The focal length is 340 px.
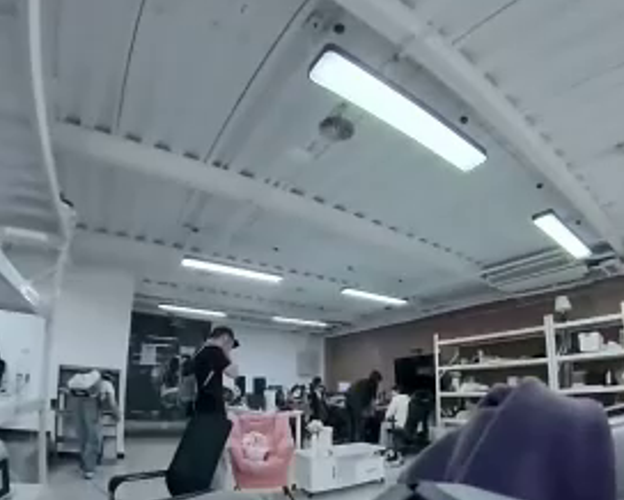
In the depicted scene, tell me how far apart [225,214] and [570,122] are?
3.350 meters

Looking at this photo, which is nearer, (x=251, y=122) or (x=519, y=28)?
(x=519, y=28)

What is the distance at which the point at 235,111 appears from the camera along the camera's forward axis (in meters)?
2.502

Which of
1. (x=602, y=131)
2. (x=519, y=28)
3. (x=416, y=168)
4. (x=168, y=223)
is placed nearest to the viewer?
(x=519, y=28)

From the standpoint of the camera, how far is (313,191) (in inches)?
132.99

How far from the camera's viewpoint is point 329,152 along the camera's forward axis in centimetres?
282.7

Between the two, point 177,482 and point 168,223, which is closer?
point 177,482

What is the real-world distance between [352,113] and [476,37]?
3.157ft

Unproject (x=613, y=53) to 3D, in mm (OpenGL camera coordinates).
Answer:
(1615, 1250, -1437)

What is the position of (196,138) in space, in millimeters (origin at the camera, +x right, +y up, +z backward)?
(-923, 882, -2808)

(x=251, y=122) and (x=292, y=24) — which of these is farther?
(x=251, y=122)

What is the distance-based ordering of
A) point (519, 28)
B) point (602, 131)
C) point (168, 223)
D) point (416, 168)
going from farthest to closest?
point (168, 223) → point (416, 168) → point (602, 131) → point (519, 28)

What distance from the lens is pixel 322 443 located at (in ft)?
10.923

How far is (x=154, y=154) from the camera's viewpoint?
2.841 m

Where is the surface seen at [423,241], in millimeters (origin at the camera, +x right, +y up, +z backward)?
(1354, 126, -4136)

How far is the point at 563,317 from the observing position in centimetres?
371.5

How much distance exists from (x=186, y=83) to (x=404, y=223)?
98.89 inches

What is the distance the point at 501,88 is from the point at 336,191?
175.8 cm

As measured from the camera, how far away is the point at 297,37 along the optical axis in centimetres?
190.4

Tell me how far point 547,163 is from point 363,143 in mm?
1412

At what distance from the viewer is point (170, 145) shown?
2.889 metres

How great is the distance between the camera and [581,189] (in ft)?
8.327

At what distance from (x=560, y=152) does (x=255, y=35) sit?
2307 mm
